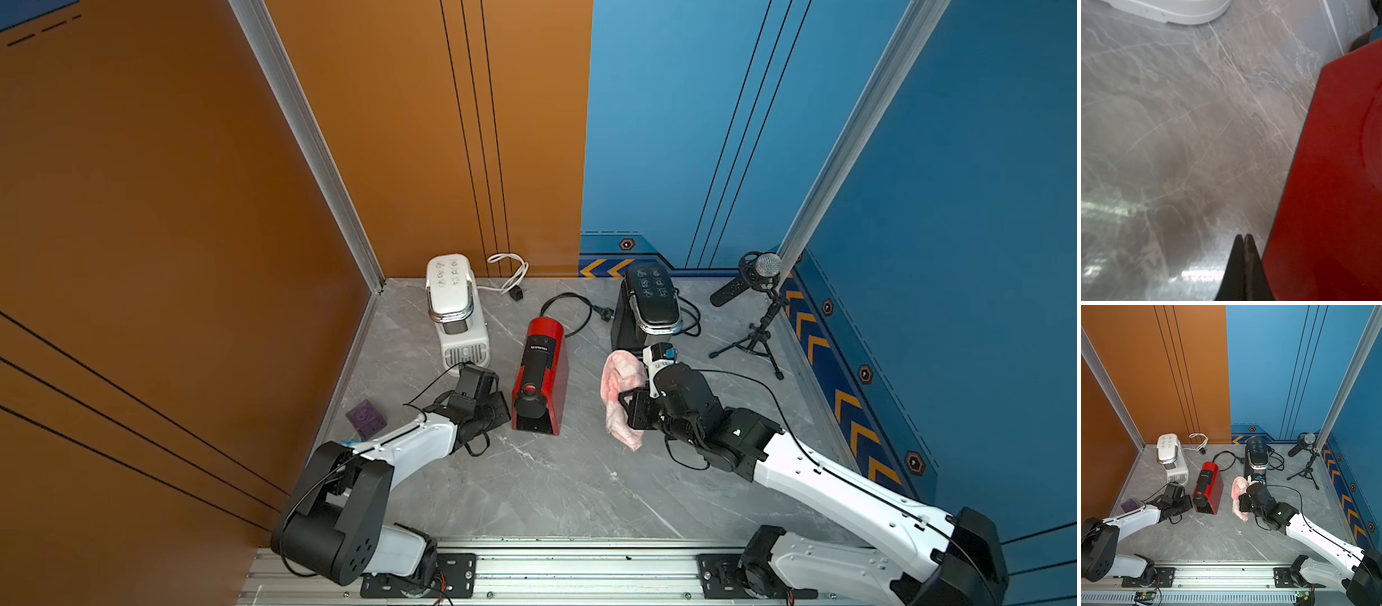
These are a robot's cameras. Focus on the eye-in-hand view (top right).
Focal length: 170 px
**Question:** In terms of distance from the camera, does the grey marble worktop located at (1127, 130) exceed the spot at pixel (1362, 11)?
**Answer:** No

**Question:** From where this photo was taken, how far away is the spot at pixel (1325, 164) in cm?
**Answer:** 10.6

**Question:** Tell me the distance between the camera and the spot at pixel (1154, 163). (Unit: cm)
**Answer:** 10.6

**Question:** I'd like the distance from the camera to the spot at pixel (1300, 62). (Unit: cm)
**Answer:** 14.2

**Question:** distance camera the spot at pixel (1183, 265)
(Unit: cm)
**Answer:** 11.0

